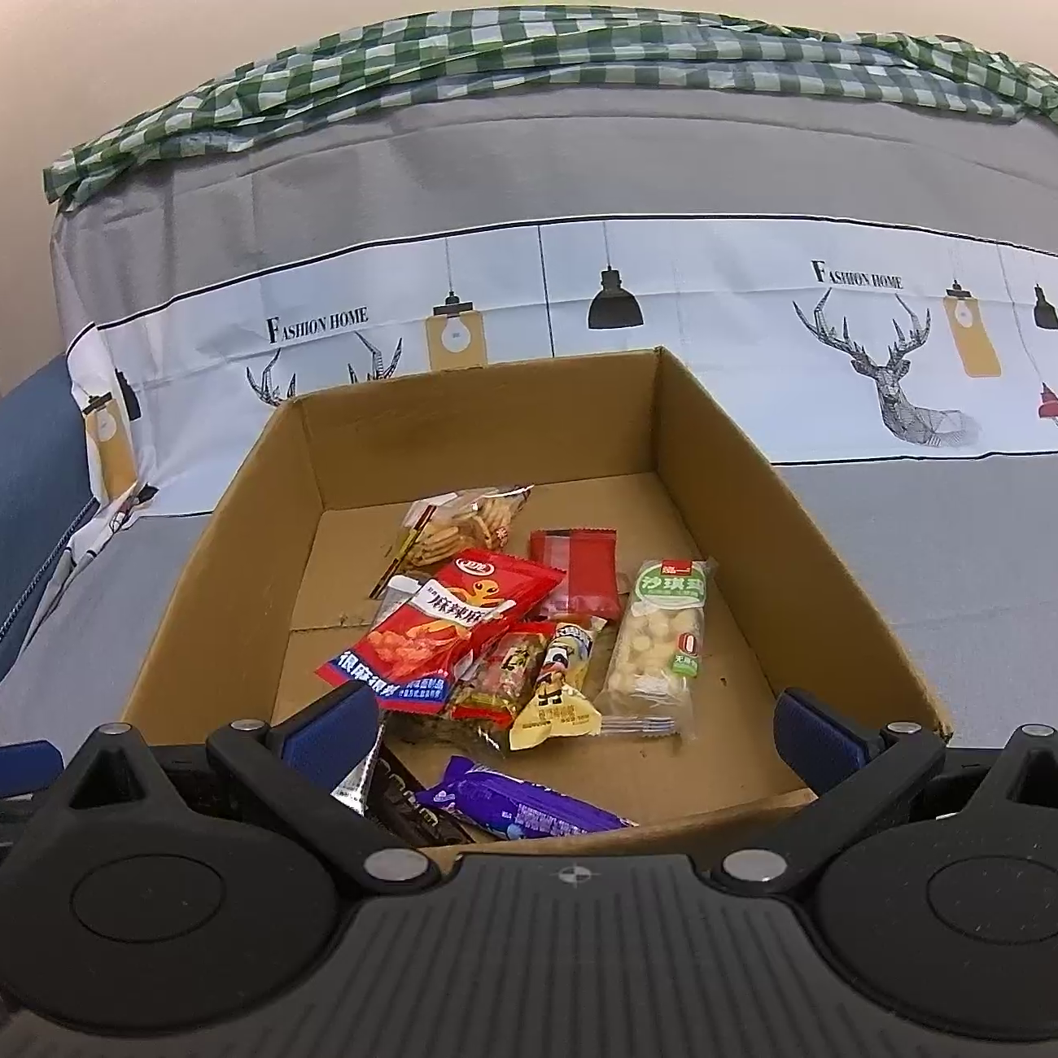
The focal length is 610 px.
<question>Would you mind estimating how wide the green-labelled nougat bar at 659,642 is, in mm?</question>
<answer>Roughly 39 millimetres</answer>
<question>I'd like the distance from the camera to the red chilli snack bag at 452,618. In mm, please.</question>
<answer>Roughly 298 millimetres</answer>
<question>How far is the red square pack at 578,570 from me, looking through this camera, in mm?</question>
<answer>Roughly 367 millimetres</answer>
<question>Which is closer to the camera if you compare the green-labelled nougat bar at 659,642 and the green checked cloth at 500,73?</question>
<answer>The green-labelled nougat bar</answer>
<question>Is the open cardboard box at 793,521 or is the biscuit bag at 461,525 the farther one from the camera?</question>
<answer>The biscuit bag</answer>
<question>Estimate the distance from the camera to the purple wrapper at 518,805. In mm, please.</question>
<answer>Roughly 231 millimetres</answer>
